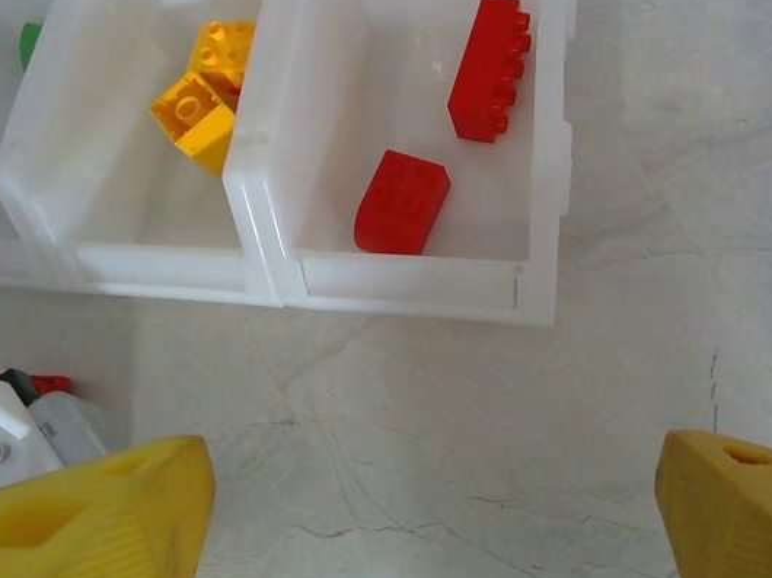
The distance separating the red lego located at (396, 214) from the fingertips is 18.0 cm.
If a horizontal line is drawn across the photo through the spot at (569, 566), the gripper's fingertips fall above it.
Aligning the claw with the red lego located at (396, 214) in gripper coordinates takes 1.5 cm to the left and 3.0 cm down.
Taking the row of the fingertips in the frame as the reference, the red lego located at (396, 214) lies above it.
